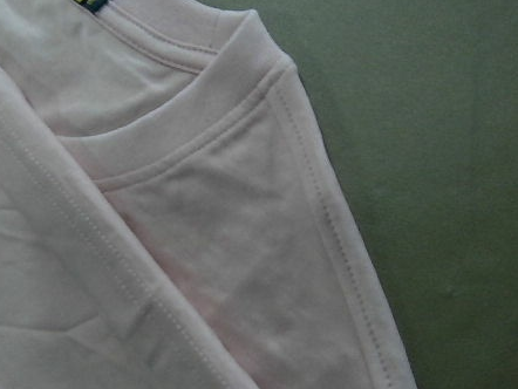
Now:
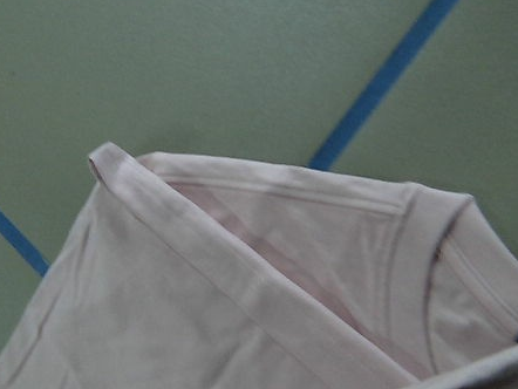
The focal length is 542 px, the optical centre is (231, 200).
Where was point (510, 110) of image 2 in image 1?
out of view
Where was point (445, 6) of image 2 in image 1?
out of view
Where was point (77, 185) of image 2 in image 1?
out of view
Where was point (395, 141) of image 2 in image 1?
out of view
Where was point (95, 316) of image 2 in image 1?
out of view
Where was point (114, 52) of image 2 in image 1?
out of view
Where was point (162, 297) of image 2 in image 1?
out of view
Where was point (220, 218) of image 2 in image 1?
out of view
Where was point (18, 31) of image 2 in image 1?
out of view
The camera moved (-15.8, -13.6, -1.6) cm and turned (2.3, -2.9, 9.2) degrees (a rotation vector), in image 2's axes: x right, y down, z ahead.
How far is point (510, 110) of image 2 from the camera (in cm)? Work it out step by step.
Same point in image 1: out of view, so can't triangulate
Depth by eye ≈ 22.6 cm
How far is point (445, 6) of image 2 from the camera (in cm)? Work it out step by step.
Same point in image 1: out of view, so can't triangulate
Depth by eye ≈ 23.8 cm
